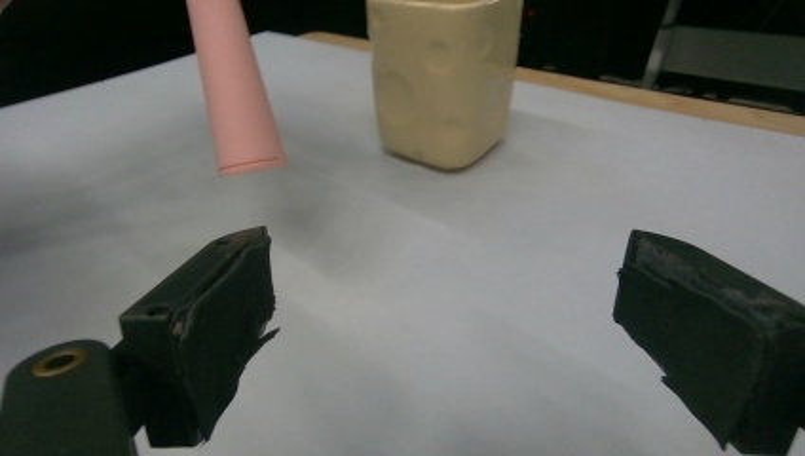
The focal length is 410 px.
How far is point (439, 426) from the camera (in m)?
0.16
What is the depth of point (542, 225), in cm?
25.1
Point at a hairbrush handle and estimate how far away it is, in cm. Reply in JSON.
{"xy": [238, 94], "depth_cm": 16.8}
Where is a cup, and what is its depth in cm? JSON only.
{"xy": [445, 76], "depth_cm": 25.1}
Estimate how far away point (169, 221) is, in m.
0.27
